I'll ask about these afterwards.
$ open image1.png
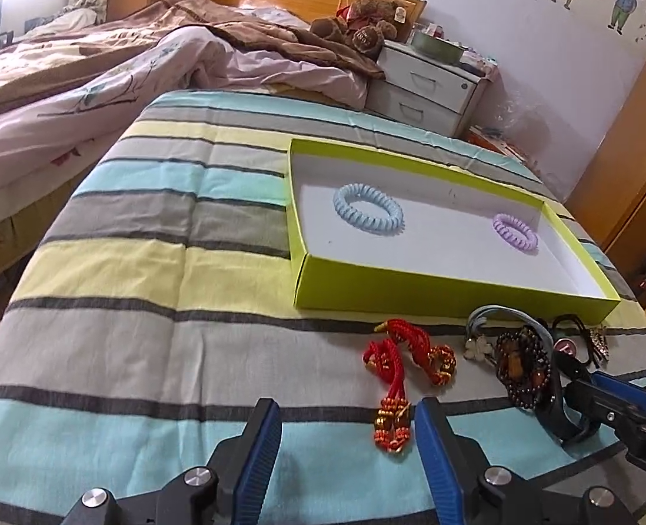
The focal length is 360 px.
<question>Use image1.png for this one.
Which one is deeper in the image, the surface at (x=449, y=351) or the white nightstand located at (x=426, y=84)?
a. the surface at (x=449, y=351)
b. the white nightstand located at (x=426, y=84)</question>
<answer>b.</answer>
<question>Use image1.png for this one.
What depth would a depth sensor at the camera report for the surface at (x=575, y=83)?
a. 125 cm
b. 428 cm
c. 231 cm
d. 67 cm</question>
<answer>a.</answer>
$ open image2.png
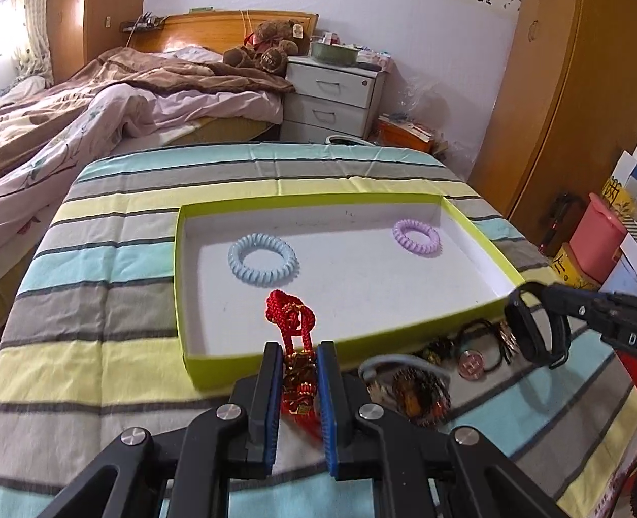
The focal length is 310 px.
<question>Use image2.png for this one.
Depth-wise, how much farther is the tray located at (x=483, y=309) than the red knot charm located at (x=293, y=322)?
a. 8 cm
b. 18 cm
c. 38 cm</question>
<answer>a.</answer>
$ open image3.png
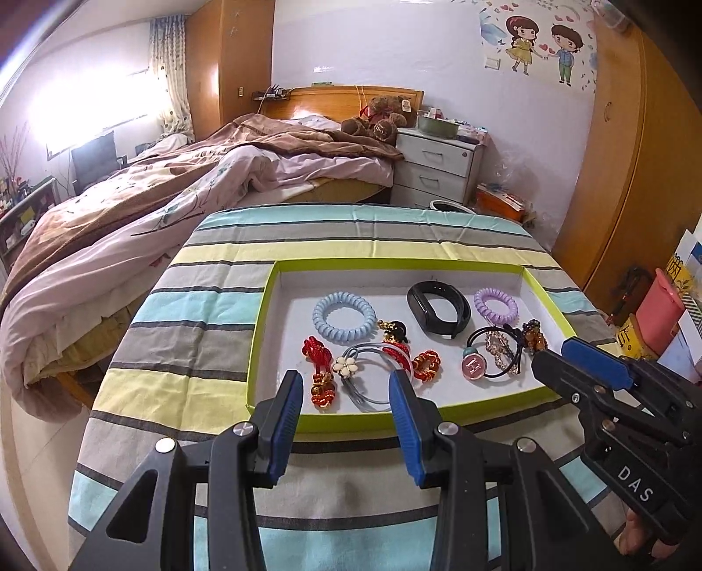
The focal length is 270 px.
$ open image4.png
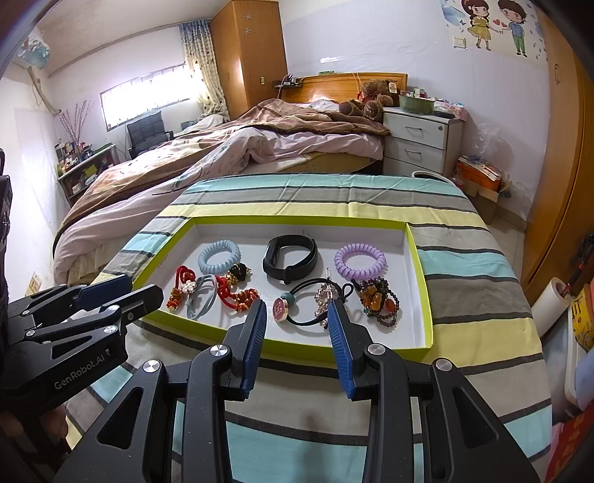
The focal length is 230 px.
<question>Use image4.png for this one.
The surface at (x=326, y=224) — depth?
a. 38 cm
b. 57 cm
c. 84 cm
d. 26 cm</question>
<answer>d.</answer>
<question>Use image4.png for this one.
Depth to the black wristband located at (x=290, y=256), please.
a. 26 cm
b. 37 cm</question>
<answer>a.</answer>
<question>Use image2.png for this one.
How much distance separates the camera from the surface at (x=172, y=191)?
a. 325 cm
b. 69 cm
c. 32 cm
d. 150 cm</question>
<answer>c.</answer>
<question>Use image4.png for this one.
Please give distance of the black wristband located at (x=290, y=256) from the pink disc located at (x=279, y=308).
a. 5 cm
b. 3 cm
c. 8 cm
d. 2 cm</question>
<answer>c.</answer>
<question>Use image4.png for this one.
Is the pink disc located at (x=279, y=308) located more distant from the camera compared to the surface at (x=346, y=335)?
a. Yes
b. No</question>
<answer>a.</answer>
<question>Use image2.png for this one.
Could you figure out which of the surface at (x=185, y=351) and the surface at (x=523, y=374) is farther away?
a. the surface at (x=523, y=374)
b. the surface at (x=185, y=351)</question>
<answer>a.</answer>
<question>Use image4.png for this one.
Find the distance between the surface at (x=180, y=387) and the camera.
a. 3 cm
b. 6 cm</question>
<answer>b.</answer>
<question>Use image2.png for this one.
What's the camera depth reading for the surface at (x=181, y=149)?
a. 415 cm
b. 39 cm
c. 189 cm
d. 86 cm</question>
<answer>b.</answer>
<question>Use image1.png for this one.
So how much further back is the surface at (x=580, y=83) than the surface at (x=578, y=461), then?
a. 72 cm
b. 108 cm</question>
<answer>b.</answer>
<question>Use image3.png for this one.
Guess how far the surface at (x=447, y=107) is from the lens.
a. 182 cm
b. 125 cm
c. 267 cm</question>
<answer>b.</answer>
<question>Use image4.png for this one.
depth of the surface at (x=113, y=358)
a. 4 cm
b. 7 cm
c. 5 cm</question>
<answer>b.</answer>
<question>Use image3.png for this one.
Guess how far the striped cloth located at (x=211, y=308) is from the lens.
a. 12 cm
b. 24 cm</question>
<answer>b.</answer>
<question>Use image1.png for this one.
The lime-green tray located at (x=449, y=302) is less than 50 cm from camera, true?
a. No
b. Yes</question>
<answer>b.</answer>
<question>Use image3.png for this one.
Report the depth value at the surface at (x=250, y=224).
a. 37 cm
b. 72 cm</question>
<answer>a.</answer>
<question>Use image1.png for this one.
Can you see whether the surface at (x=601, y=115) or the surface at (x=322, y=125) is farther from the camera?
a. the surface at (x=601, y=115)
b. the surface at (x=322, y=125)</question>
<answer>a.</answer>
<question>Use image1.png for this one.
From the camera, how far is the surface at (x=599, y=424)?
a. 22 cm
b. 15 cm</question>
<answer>b.</answer>
